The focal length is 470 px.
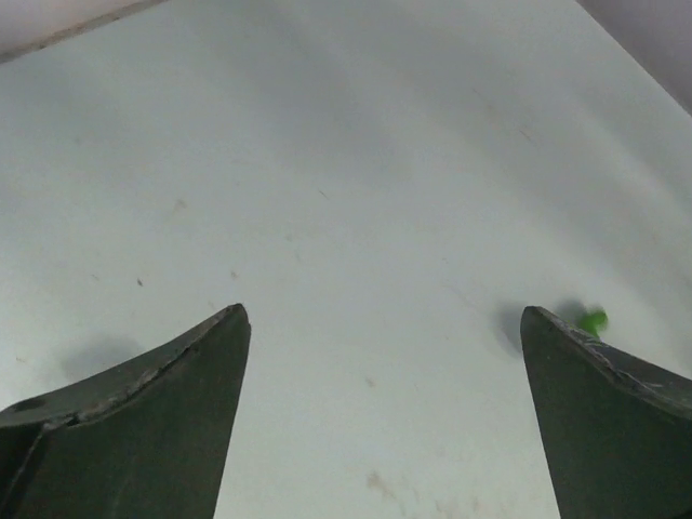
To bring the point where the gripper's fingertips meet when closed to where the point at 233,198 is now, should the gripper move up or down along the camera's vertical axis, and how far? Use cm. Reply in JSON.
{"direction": "up", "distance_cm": 6.8}

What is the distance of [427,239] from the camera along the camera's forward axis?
41.9cm

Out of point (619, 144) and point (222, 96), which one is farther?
point (619, 144)

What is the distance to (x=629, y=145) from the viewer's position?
0.520 metres

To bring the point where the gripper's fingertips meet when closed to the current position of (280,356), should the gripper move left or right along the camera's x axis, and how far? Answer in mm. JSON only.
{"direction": "left", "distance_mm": 61}

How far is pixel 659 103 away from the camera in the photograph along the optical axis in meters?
0.559

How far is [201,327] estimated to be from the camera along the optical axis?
127 mm

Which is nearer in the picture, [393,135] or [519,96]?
[393,135]

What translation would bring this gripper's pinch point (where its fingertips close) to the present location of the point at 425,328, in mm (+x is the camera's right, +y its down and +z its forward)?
(55, 40, 240)

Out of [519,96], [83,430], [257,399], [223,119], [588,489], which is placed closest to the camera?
[83,430]

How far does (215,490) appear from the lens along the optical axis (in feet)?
0.406

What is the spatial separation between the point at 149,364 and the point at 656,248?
1.752ft

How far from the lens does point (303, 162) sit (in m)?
0.420

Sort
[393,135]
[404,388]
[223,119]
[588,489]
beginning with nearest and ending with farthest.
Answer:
[588,489] → [404,388] → [223,119] → [393,135]

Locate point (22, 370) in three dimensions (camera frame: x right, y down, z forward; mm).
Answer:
(-211, 73, 323)

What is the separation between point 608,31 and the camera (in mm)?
648

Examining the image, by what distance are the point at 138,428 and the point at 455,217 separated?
0.381 metres

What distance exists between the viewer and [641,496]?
0.072 m

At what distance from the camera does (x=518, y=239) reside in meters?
0.440

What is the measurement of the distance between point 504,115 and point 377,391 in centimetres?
32.7

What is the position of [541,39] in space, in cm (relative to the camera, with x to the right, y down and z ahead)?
(24.1, -27.2, 55.0)

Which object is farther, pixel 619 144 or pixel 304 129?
pixel 619 144

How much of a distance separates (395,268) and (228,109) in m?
0.204

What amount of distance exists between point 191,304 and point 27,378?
0.109m

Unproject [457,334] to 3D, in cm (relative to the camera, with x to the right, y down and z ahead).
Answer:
(9.7, 6.5, 39.3)

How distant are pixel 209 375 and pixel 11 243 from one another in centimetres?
30.9

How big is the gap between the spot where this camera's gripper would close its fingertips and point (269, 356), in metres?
0.226
